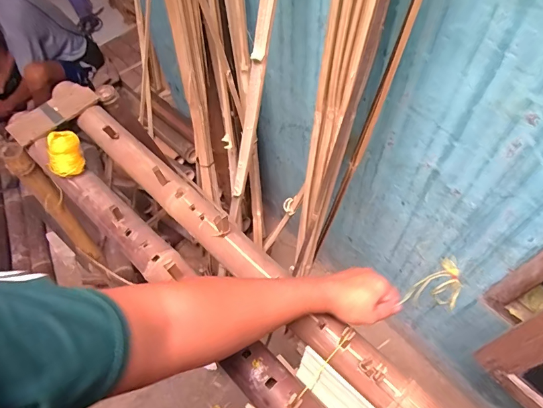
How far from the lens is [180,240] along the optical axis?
5.323ft

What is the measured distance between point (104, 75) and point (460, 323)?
2.107m

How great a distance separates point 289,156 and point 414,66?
617 millimetres

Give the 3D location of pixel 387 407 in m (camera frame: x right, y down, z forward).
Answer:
(0.161, 0.282, 0.529)

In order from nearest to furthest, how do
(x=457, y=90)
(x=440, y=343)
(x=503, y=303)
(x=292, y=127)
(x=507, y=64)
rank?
(x=507, y=64)
(x=457, y=90)
(x=503, y=303)
(x=292, y=127)
(x=440, y=343)

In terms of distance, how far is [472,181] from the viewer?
2.229 ft

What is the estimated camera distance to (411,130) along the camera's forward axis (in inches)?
28.70

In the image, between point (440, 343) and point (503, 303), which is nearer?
point (503, 303)

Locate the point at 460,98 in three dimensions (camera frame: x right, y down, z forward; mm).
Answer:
(300, -167, 603)

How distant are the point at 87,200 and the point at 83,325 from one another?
1.671ft

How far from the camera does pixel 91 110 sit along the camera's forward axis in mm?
865

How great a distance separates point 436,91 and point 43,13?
5.701 ft

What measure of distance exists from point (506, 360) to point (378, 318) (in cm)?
32.7

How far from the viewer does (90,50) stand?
210.5 centimetres

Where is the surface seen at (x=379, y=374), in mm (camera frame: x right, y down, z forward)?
(151, 240, 536)

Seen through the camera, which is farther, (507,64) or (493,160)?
(493,160)

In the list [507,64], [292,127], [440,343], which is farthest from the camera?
[440,343]

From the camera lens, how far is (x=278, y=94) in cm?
103.9

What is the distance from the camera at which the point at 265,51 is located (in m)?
0.759

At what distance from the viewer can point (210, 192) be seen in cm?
118.8

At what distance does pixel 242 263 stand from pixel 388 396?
0.299m

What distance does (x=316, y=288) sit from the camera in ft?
1.673

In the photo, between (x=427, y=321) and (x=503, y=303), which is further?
(x=427, y=321)
